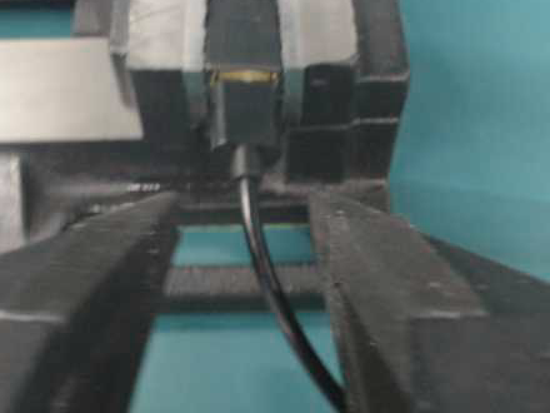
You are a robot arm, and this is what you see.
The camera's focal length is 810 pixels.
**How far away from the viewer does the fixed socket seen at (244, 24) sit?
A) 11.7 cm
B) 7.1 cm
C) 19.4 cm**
C

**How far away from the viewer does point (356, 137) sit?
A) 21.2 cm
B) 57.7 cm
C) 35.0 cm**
A

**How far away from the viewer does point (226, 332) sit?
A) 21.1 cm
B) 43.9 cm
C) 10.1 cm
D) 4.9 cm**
A

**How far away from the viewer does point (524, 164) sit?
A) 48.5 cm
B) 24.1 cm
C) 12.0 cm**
B

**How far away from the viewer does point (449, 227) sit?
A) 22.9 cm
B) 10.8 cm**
A

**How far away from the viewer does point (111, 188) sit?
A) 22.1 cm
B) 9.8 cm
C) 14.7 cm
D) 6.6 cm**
A

